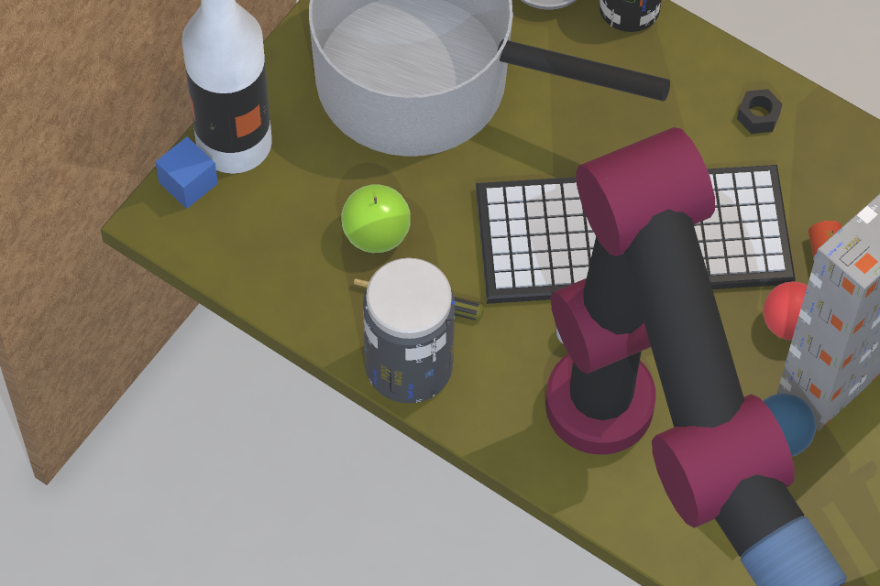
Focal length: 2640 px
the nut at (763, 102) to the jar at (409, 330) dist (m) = 0.5
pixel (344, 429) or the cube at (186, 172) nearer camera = cube at (186, 172)
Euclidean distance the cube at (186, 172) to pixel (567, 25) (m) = 0.4
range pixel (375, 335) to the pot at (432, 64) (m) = 0.4
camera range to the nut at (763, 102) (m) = 2.7
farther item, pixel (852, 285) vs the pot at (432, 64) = pot at (432, 64)
